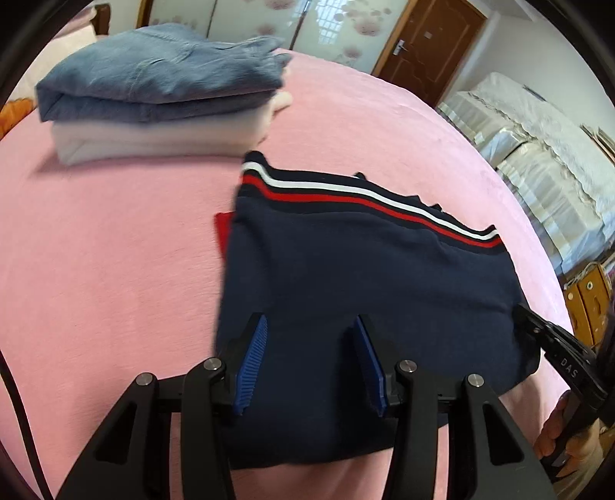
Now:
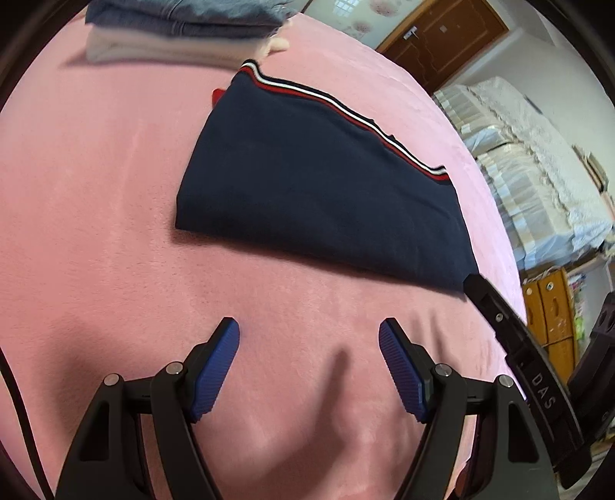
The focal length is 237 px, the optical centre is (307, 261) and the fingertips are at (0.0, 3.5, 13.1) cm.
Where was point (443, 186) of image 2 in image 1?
[498, 257]
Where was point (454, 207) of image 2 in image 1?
[512, 282]
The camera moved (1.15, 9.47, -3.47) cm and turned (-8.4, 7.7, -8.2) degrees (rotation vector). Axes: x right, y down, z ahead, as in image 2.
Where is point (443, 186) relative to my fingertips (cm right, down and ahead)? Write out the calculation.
Match in image 1: (498, 257)
Lens distortion: too large to triangulate
Estimated depth ~ 26.6 cm
Right of the camera ~ 18.0 cm
Down from the camera ~ -10.0 cm
From the fingertips = (right, down, depth) - fingertips = (18.0, -10.0, 26.6) - (0.0, 3.5, 13.1) = (18.0, -13.5, 13.5) cm
Between the fingers? no
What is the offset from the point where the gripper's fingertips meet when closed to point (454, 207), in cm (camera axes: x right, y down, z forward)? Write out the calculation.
Match in image 1: (512, 282)
Lens distortion: too large to triangulate
Estimated depth ~ 25.8 cm
Right of the camera ~ 19.0 cm
Down from the camera ~ -7.1 cm
From the fingertips = (right, down, depth) - fingertips = (19.0, -7.1, 25.8) - (0.0, 3.5, 13.1) = (19.0, -10.6, 12.7) cm
Between the fingers? no
